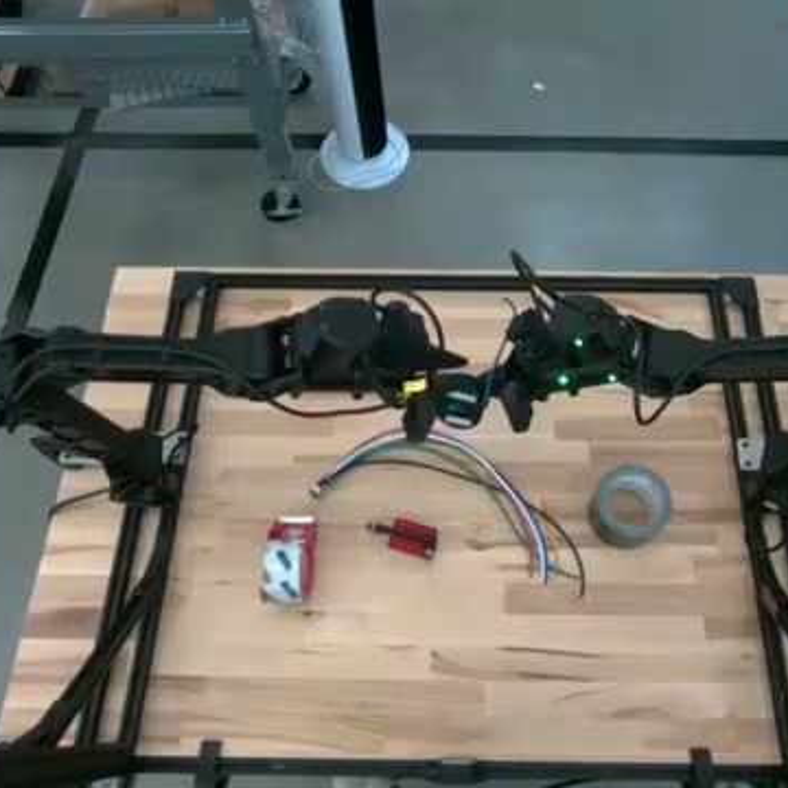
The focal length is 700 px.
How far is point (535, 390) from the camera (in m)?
0.884
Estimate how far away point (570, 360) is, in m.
0.853
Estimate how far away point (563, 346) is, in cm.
87.2
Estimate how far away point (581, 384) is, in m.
0.861
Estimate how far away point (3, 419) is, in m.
0.693
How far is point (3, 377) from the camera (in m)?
0.686
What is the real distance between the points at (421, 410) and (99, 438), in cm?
39.7
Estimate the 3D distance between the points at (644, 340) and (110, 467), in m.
0.689
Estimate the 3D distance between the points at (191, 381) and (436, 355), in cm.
28.1
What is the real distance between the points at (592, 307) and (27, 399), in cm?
58.8
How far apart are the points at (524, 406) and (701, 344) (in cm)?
21.2
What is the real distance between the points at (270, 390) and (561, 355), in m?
0.348
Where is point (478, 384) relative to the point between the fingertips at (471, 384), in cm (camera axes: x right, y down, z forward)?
0.8, 0.0, -1.5
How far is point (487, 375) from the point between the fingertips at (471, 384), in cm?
2.7
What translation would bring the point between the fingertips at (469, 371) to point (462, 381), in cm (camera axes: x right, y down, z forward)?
-0.8, 1.4, -2.4
